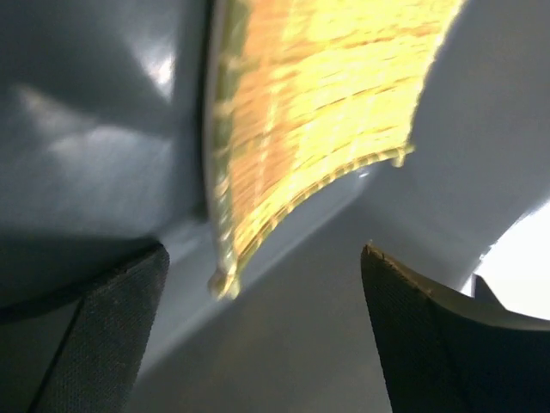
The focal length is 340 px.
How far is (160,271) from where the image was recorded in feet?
0.459

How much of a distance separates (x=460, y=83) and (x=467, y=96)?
0.012m

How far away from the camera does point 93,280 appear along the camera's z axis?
0.326ft

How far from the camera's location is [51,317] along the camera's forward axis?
73mm

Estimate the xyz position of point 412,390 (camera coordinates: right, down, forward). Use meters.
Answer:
(0.037, 0.049, 0.091)

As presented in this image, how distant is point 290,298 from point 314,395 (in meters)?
0.070

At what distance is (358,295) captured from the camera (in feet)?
0.942

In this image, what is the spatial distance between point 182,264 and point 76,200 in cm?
7.9

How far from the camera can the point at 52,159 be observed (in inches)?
3.25

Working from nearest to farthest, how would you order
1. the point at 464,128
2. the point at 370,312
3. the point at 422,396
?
the point at 422,396, the point at 370,312, the point at 464,128

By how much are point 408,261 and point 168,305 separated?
0.234 m

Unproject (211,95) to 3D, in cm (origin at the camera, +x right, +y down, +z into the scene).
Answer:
(-1.9, -3.5, 10.3)

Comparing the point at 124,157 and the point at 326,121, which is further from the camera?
the point at 326,121

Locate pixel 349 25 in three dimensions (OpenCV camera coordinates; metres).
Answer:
(0.030, -0.075, 0.137)

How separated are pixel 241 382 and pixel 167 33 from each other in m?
0.209

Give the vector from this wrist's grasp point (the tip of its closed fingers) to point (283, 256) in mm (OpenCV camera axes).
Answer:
(13, 24, 142)

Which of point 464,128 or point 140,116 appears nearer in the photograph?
point 140,116

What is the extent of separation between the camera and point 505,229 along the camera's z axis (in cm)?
29.4

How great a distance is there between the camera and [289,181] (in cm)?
17.8

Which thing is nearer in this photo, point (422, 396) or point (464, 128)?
point (422, 396)

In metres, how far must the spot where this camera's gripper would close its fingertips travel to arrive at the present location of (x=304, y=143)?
0.057

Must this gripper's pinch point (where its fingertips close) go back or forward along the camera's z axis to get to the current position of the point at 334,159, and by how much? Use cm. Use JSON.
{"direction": "forward", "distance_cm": 6.3}

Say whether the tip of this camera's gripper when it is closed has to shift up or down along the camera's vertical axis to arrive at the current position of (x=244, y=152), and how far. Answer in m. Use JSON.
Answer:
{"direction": "up", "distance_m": 0.038}

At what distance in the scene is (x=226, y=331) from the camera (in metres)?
0.240

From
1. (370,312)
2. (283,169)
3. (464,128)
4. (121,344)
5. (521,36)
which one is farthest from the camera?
(464,128)

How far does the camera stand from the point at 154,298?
0.435 feet

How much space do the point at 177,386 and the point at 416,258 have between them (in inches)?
9.50
